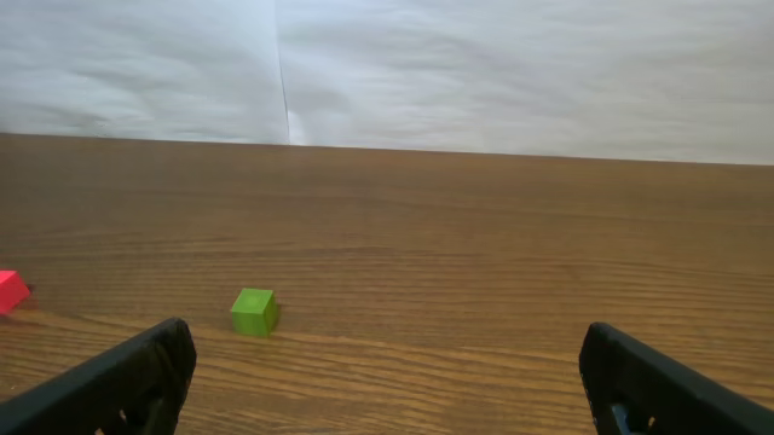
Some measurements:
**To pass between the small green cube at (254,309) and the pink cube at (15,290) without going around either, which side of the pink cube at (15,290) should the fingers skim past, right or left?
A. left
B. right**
B

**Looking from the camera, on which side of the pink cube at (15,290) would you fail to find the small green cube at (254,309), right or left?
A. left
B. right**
A

